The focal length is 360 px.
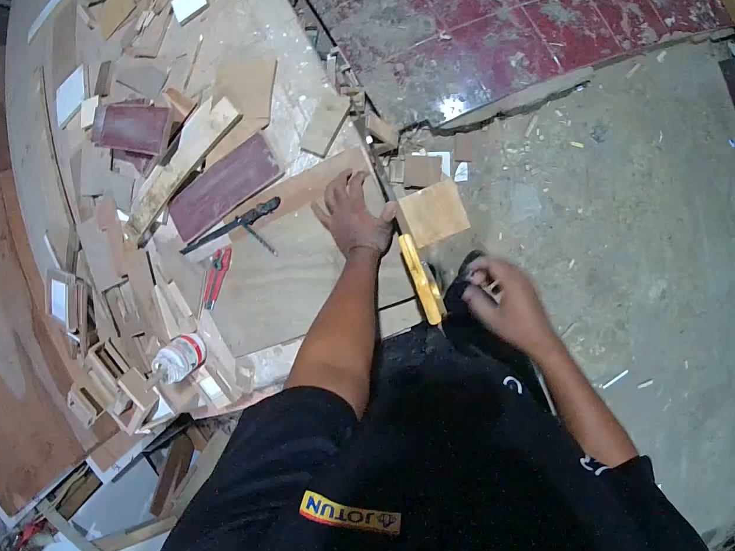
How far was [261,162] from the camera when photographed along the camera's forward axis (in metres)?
0.647

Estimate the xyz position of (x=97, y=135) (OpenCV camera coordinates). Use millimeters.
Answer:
(-640, -328, 626)

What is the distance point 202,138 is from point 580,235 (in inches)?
51.86

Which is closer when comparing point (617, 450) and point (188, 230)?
point (617, 450)

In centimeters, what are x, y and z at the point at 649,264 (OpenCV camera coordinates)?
(121.8, -5.3, 121.6)

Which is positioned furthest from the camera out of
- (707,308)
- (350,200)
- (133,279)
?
(707,308)

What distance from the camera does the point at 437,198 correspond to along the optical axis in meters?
0.603

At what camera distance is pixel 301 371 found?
370 mm

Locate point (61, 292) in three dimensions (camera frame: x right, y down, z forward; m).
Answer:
(-0.780, 0.041, 0.671)

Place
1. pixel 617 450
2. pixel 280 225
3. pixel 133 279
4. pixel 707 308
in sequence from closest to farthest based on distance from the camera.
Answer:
1. pixel 617 450
2. pixel 280 225
3. pixel 133 279
4. pixel 707 308

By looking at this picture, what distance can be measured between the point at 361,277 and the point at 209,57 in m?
0.581

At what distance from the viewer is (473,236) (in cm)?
133.8

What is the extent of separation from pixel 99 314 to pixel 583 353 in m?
1.795

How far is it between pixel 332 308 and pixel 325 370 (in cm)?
10.1

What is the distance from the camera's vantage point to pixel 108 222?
0.725 m

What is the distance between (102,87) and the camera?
2.145 feet

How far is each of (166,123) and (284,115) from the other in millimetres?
237

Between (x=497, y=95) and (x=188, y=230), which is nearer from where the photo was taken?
(x=188, y=230)

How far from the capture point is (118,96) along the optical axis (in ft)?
2.164

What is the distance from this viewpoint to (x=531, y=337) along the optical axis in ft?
1.299

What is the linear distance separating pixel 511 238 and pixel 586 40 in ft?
2.750

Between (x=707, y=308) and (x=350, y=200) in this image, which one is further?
(x=707, y=308)

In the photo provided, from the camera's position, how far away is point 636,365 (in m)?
1.358
